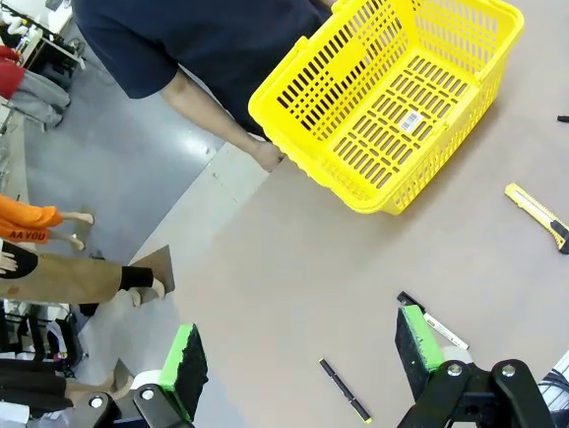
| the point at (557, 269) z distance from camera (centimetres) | 40.7 |
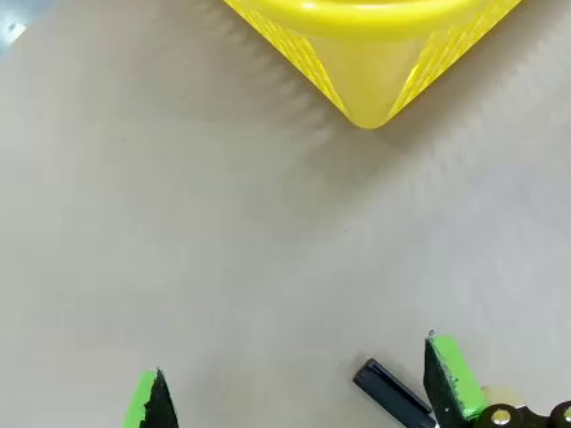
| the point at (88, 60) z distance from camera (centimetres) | 28.5 |
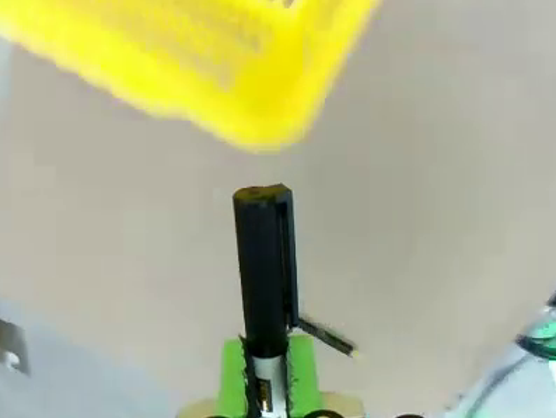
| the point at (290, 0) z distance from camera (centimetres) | 38.7 |
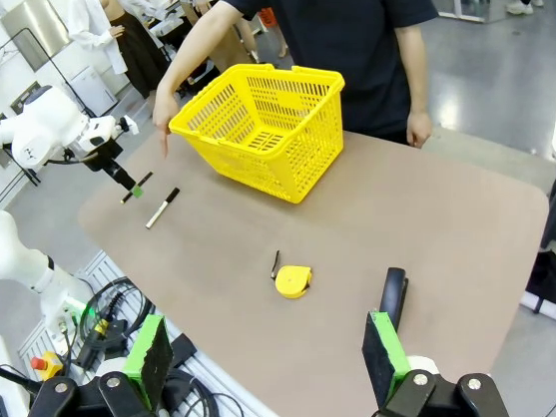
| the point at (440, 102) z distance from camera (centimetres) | 215.4 |
